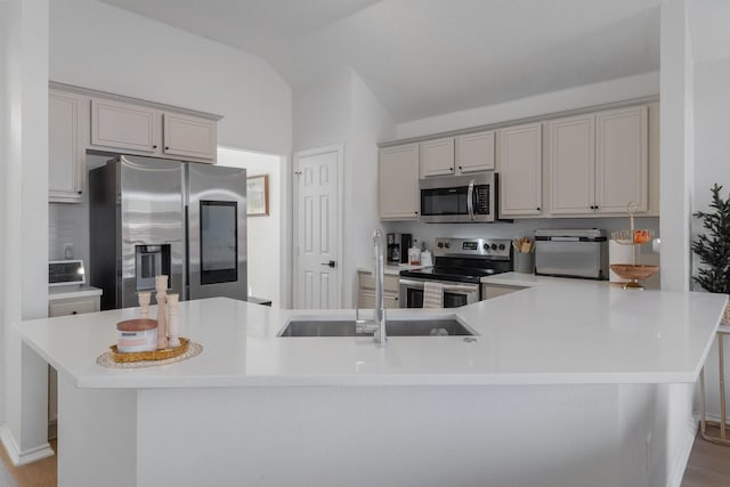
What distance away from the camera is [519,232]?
13.6ft

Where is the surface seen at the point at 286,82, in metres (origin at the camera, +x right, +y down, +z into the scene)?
(-0.85, -1.76, 4.93)

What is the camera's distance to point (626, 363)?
1.22 metres

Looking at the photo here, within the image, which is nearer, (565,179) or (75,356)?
(75,356)

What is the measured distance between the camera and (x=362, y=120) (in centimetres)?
459

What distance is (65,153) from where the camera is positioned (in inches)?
120

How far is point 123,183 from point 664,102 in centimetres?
349

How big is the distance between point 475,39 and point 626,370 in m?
3.23

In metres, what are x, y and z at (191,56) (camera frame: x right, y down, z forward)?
(-1.60, -1.72, 4.14)

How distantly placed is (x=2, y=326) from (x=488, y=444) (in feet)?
10.0

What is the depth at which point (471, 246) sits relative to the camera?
439 cm

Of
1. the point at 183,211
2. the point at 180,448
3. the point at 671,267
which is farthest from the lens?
the point at 183,211

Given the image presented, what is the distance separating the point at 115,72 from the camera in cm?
365

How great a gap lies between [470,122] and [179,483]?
402 cm

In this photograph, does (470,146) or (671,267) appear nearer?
(671,267)

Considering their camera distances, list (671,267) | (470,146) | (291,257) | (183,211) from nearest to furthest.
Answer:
(671,267), (183,211), (470,146), (291,257)

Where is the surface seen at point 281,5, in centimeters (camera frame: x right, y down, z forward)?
(-70, -198, 374)

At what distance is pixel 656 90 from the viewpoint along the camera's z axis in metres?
3.42

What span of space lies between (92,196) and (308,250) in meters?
2.12

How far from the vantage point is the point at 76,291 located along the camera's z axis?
9.63 feet

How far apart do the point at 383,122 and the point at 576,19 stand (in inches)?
83.5

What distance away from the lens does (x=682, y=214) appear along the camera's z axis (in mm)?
2764

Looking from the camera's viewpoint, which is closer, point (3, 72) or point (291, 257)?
point (3, 72)
